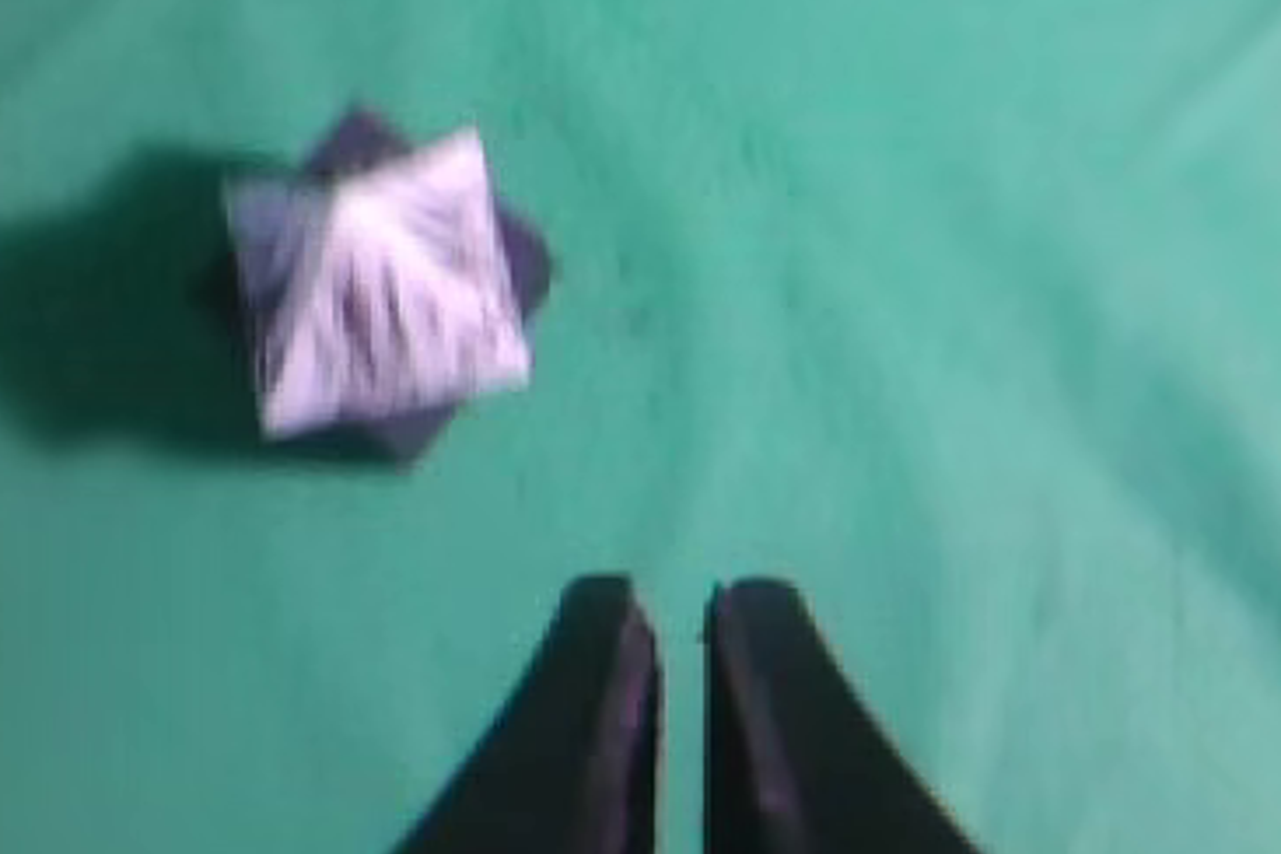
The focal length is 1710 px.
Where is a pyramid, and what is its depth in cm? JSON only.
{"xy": [376, 278], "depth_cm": 36.7}
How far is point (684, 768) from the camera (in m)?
0.417
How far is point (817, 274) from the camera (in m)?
0.464
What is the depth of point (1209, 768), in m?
0.430
